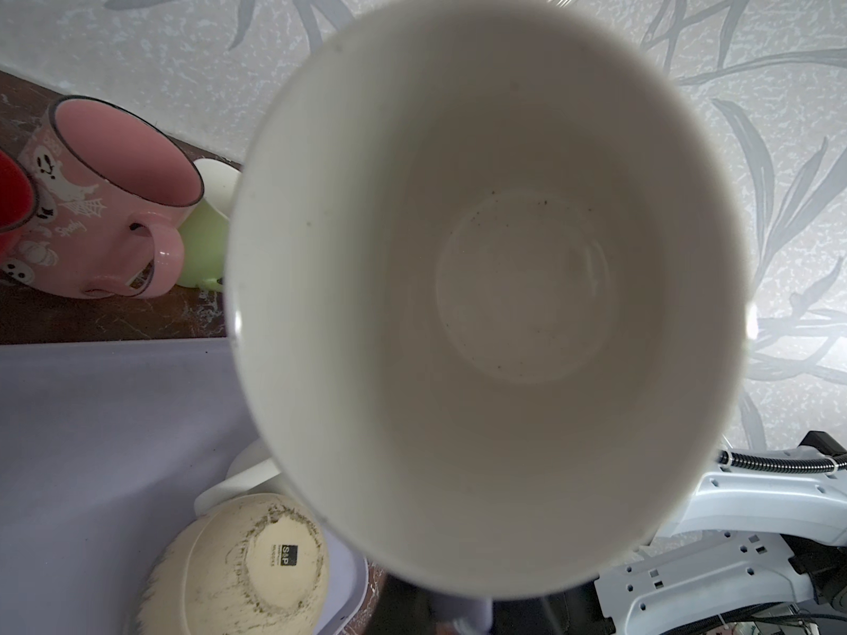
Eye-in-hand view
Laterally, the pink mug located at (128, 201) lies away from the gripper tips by 23 centimeters to the left.
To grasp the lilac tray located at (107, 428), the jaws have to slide left.
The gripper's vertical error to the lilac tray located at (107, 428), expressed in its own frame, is 9 centimeters down.
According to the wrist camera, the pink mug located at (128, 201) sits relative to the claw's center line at 5 centimeters up.
